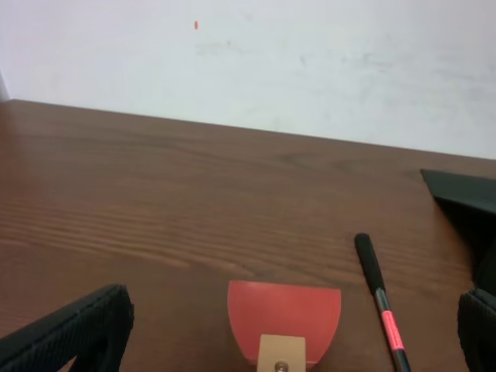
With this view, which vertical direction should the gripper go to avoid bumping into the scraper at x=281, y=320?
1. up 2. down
1. up
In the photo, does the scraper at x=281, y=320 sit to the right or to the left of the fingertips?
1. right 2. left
2. left
